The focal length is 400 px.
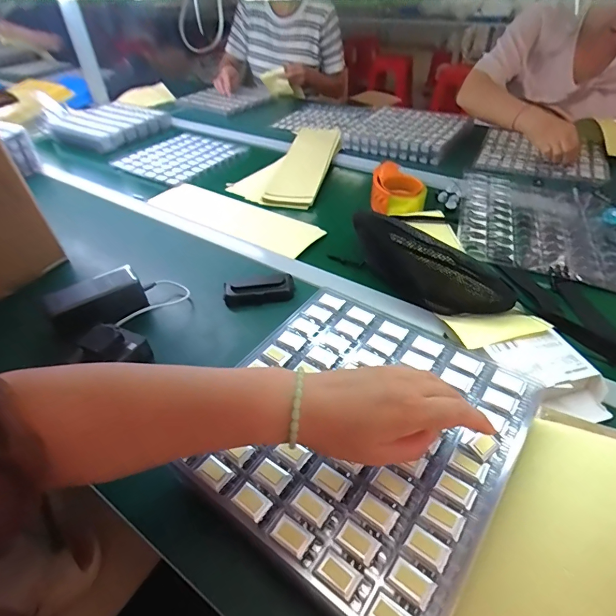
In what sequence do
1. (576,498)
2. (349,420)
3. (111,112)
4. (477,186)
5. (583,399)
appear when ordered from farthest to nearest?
(111,112) → (477,186) → (583,399) → (576,498) → (349,420)

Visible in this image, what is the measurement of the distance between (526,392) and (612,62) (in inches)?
41.96

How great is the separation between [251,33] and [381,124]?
733 mm

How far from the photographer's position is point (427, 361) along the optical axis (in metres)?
0.418

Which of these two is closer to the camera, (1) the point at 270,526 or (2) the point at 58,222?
(1) the point at 270,526

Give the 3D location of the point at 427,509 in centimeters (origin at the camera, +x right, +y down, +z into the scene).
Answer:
(9.4, 15.8, 30.7)

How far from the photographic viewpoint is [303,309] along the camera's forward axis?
485 mm

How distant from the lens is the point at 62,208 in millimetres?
970

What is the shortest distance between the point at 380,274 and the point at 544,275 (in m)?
0.248

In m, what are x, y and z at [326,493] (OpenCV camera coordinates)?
(0.015, 0.151, 0.319)

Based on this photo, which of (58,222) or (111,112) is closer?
(58,222)

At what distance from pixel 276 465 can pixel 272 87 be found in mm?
1413

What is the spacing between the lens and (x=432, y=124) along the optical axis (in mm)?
1042

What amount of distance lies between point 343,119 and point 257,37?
0.551 m

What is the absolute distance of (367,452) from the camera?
0.949 feet

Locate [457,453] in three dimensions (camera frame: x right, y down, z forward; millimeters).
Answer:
(128, 124, 337)

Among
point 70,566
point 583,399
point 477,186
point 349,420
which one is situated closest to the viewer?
point 349,420

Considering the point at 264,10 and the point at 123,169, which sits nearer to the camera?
the point at 123,169

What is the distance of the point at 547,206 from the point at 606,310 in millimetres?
254

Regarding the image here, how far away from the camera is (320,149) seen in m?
0.987

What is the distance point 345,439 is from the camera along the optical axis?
0.287 m

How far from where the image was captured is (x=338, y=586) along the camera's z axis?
0.893 ft

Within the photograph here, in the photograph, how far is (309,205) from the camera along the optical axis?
2.757ft
